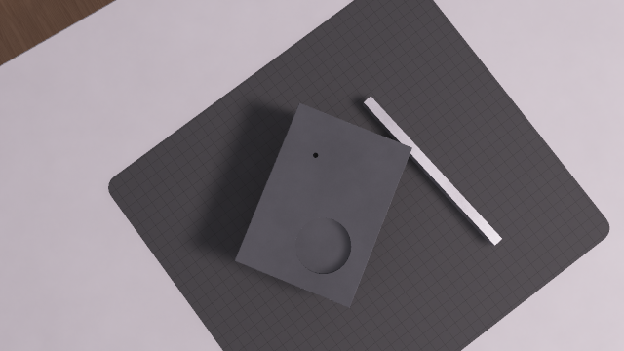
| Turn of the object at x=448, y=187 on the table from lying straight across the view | 48° |
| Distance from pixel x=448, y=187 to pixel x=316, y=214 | 5.3 in |
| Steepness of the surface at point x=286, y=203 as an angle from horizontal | 0° |
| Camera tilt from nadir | 5° |
